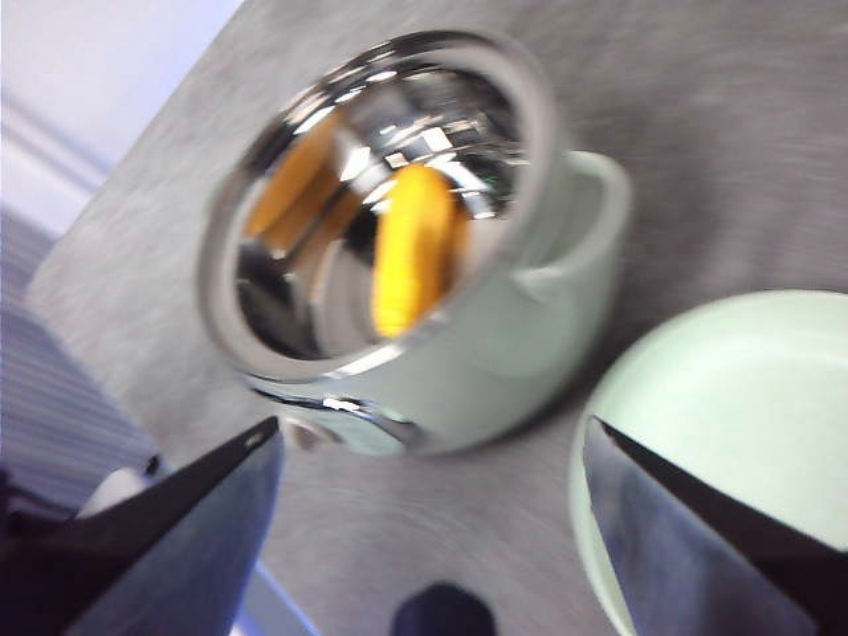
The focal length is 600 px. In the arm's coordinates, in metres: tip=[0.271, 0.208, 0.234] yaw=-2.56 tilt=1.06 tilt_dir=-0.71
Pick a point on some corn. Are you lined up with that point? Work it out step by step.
Corn: at (410, 252)
Going straight down, the gripper lands at: (630, 609)
Error right in the picture: about -0.080 m
Error up in the picture: about 0.191 m
Picture right, in the arm's axes = (cos(yaw), sin(yaw)) = (cos(-2.56), sin(-2.56)) = (-0.836, -0.549)
Picture up, in the arm's axes = (-sin(yaw), cos(yaw)) = (0.549, -0.836)
Move = error right * picture right + error up * picture up = -0.080 * (-0.836, -0.549) + 0.191 * (0.549, -0.836) = (0.172, -0.116) m
New position = tip + move = (0.271, 0.208) + (0.172, -0.116) = (0.443, 0.092) m
Distance to move = sqrt(0.172^2 + (-0.116)^2) = 0.207 m
Lined up (within 0.02 m)? 0.207 >= 0.02, so no
